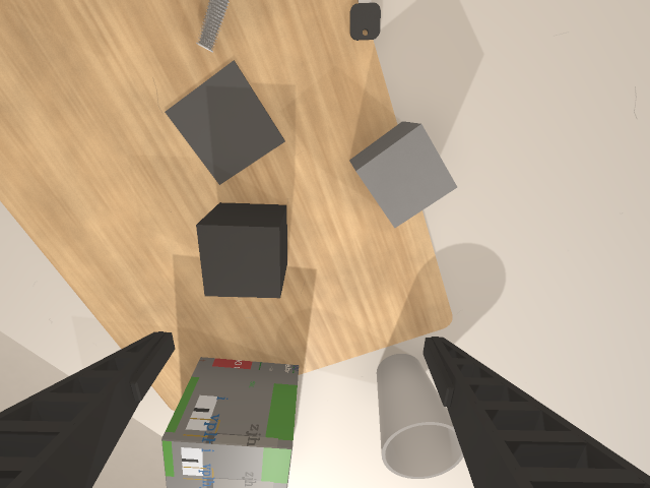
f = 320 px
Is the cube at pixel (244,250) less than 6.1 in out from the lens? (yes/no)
No.
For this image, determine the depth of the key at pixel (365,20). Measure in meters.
0.217 m.
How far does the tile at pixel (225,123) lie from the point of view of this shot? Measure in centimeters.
24.2 cm.
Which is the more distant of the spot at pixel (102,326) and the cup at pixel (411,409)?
The spot at pixel (102,326).
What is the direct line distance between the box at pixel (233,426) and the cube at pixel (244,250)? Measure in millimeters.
153 mm.
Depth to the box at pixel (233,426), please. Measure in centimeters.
26.4 cm.
